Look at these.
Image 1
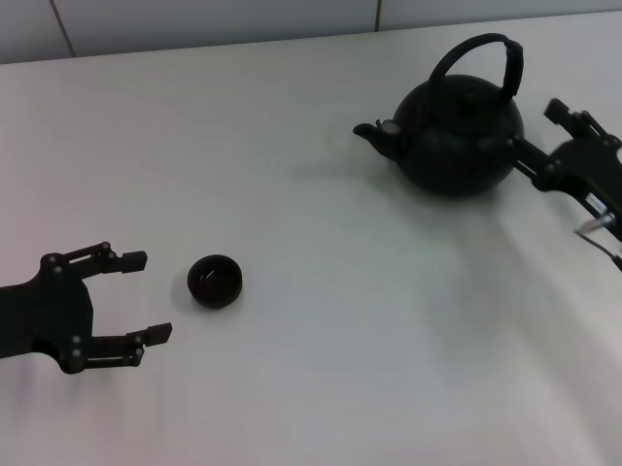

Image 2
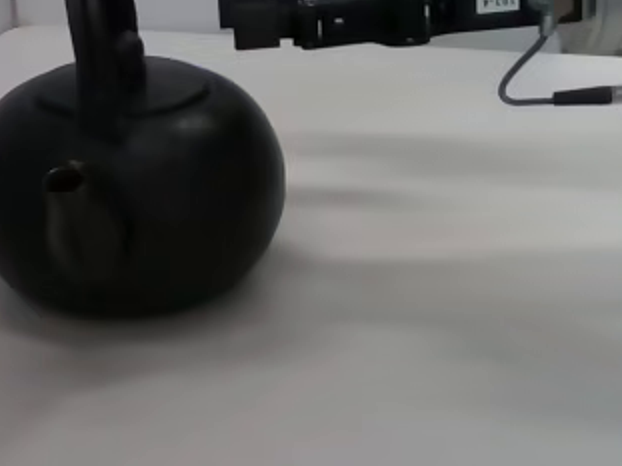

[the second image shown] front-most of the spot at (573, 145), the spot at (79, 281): The spot at (79, 281).
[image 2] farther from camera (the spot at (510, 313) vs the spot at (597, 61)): The spot at (597, 61).
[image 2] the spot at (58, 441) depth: 16 inches.
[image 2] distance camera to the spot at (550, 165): 25 inches.
